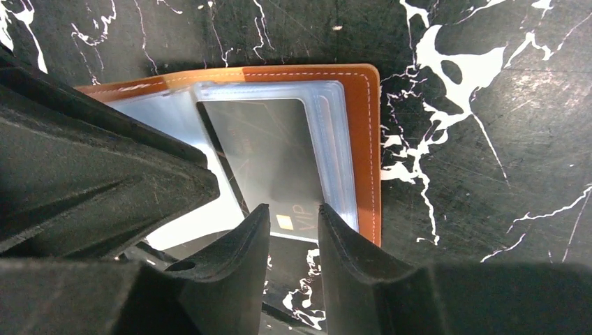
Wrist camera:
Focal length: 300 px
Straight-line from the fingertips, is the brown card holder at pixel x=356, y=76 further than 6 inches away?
No.
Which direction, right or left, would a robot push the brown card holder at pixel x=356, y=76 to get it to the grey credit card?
left
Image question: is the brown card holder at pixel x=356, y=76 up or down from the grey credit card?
up
